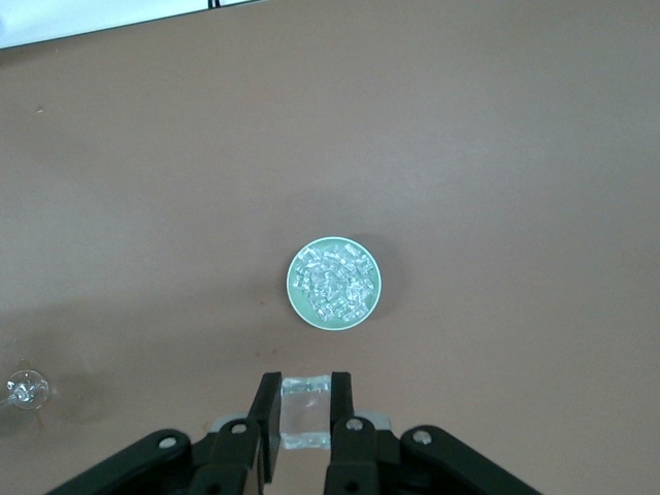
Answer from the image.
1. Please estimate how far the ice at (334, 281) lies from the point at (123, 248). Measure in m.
roughly 0.342 m
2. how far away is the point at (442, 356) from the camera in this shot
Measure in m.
The depth is 0.620 m.
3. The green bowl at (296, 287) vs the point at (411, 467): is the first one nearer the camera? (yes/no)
no
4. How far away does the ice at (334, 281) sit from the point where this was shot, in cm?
Approximately 58.1 cm.
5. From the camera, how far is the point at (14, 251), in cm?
Approximately 63.8 cm.
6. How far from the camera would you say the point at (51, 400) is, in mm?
Close to 655 mm.
